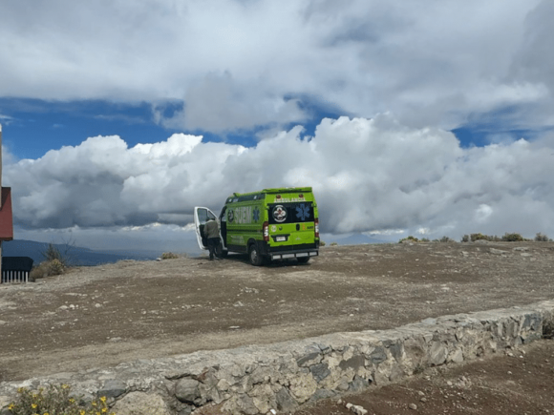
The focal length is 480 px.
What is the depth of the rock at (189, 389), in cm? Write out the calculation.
Endpoints: (174, 391), (199, 391)
Physical size ~ 25.1 cm
Apparent size = 199 - 174 = 25 px
Depth = focal length * physical size / apparent size = 480 * 25.1 / 25 = 481.9 cm
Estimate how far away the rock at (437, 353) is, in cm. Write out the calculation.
Endpoints: (437, 341), (437, 365)
Physical size ~ 33.2 cm
Apparent size = 365 - 341 = 24 px
Depth = focal length * physical size / apparent size = 480 * 33.2 / 24 = 664.0 cm
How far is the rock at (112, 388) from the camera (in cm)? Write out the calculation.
Endpoints: (98, 391), (127, 391)
Physical size ~ 26.3 cm
Apparent size = 127 - 98 = 29 px
Depth = focal length * physical size / apparent size = 480 * 26.3 / 29 = 435.3 cm
